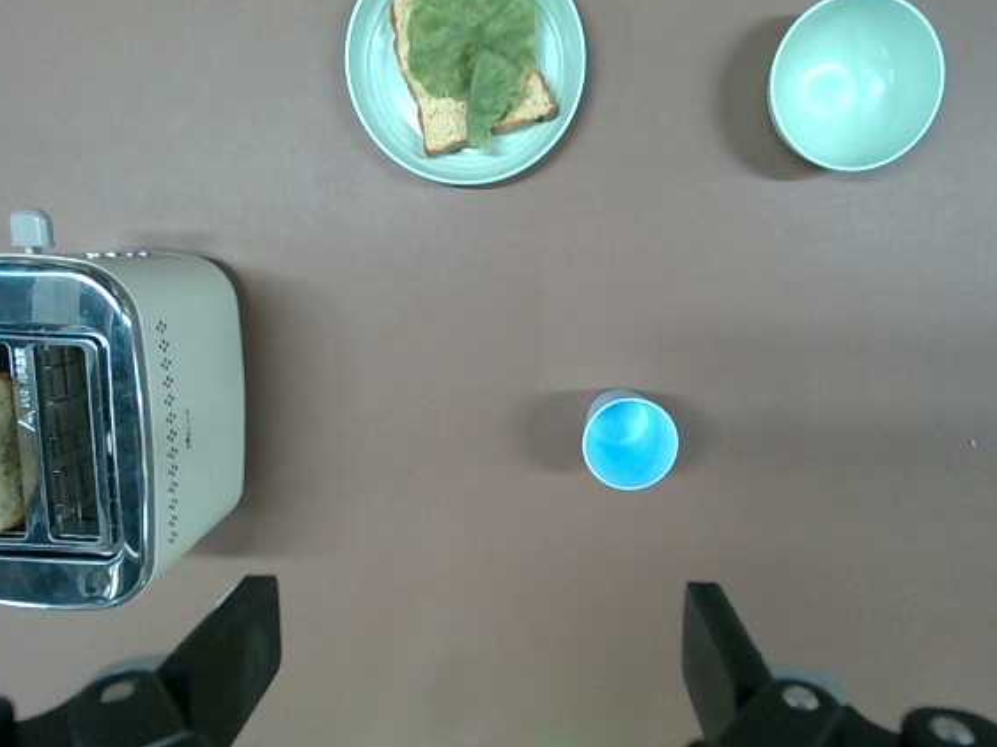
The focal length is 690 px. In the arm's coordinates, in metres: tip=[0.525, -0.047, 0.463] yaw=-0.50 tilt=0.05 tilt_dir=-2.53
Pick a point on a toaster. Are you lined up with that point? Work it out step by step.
Toaster: pixel (117, 344)
Going straight down, the gripper lands at: (526, 360)
Error right in the image: about -0.266 m
Error up in the image: about 0.038 m
Image right, in the arm's axes = (cos(yaw), sin(yaw)) = (cos(-0.50), sin(-0.50)) = (0.878, -0.479)
Image up, in the arm's axes = (-sin(yaw), cos(yaw)) = (0.479, 0.878)
Move = error right * image right + error up * image up = -0.266 * (0.878, -0.479) + 0.038 * (0.479, 0.878) = (-0.215, 0.161) m
New position = tip + move = (0.525, -0.047) + (-0.215, 0.161) = (0.310, 0.114) m
Distance to move = sqrt((-0.215)^2 + 0.161^2) = 0.269 m
Lined up (within 0.02 m)? 0.269 >= 0.02, so no
